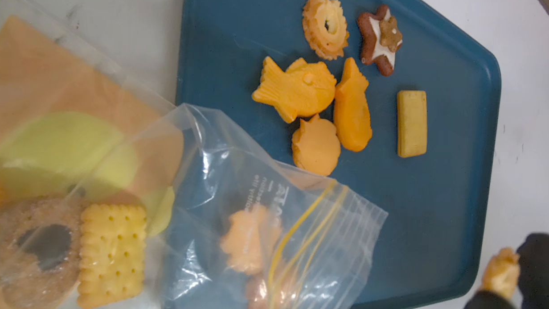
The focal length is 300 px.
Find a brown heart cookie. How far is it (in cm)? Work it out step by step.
Pixel: (37, 250)
Opposite edges: (14, 308), (24, 199)
Apparent size = sqrt((24 - 14)**2 + (308 - 199)**2) = 109 px
Real size ~ 4.8 cm
Depth = focal length * real size / apparent size = 300 * 4.8 / 109 = 13.2 cm
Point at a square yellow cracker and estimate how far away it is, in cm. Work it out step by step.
Pixel: (113, 255)
Opposite edges: (110, 304), (114, 204)
Apparent size = sqrt((114 - 110)**2 + (304 - 204)**2) = 100 px
Real size ~ 5.0 cm
Depth = focal length * real size / apparent size = 300 * 5.0 / 100 = 15.0 cm
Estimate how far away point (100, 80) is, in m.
0.148
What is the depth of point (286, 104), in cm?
19.4
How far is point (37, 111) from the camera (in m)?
0.135
